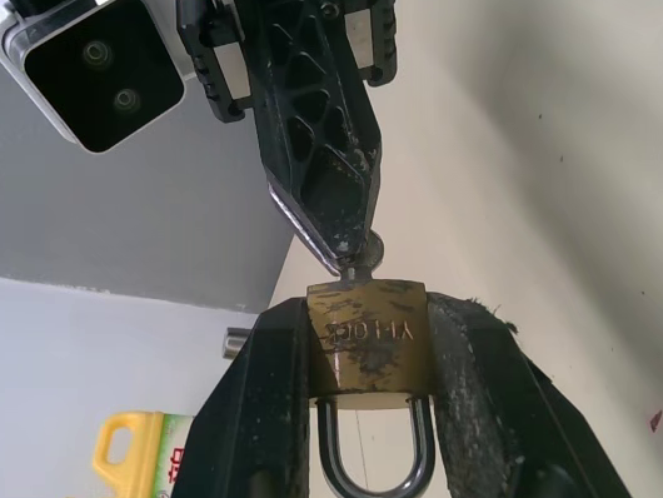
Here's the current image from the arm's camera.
Input: Tell me how far into the scene the key near 354,265 sits, measured from the camera.
Output: 10.5 cm.
Input: Compare the depth of the padlock near 368,343 and the spot at 619,362; which is closer to the camera?
Output: The padlock near 368,343.
Input: The spot at 347,265 further away than the spot at 478,486?
Output: Yes.
Input: Give an estimate of the distance between the padlock near 368,343 and the spot at 478,486.
Output: 3.0 cm.
Input: what is distance of the spot at 618,106 to the camera
Output: 18.0 cm.
Input: I'd like to know which is nearer the camera: the spot at 358,404 or the spot at 594,25.
Output: The spot at 358,404.
Input: Are the camera and the spot at 342,178 separated by more than 5 cm?
Output: Yes.
Input: How far is the key near 354,265 to the spot at 342,178?
Output: 2.0 cm.
